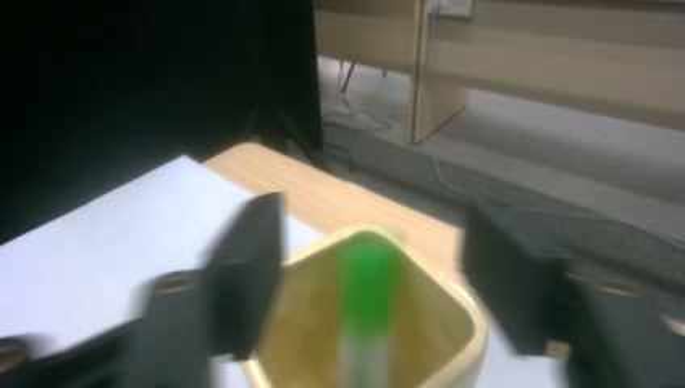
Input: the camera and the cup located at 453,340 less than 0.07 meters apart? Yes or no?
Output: no
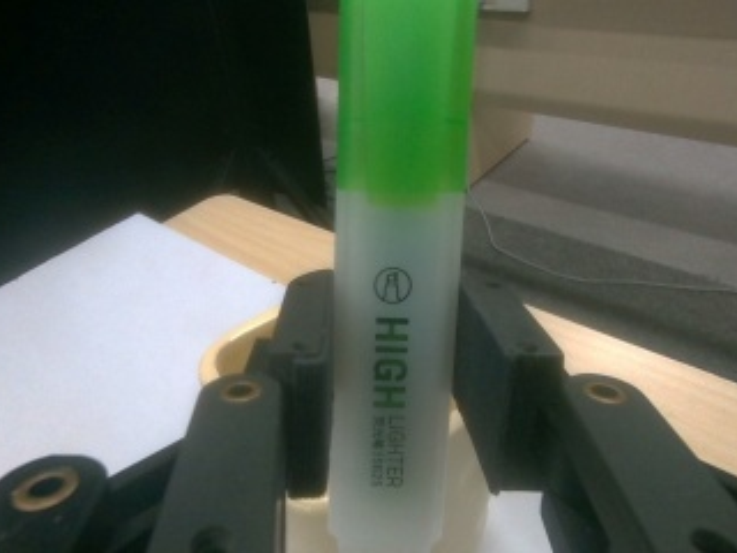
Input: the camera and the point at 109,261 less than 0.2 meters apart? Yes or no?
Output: no
